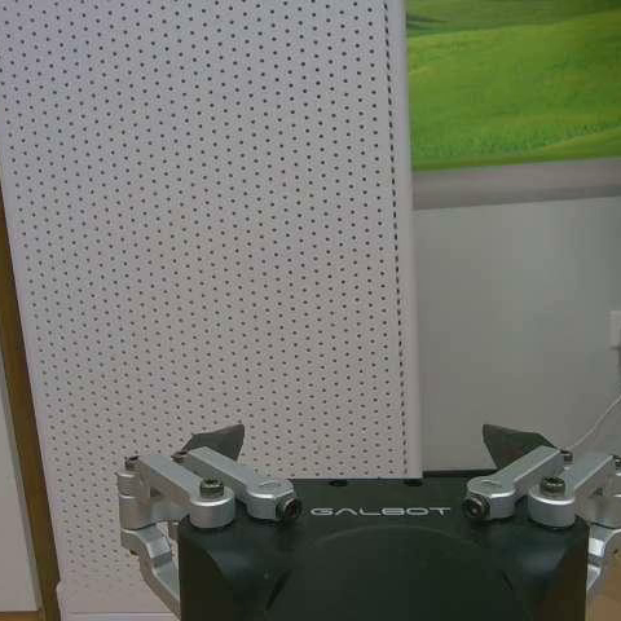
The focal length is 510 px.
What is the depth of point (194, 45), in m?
0.626
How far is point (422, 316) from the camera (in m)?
1.177
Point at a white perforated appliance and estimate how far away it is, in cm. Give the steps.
Pixel: (199, 260)
Opposite edges: (19, 302), (412, 287)
Size in the image = sqrt((412 - 19)^2 + (302 - 287)^2) = 393 px
Physical size: about 53.6 cm
Depth = focal length * physical size / size in the image = 510 * 53.6 / 393 = 69.6 cm
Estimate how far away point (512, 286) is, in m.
1.155
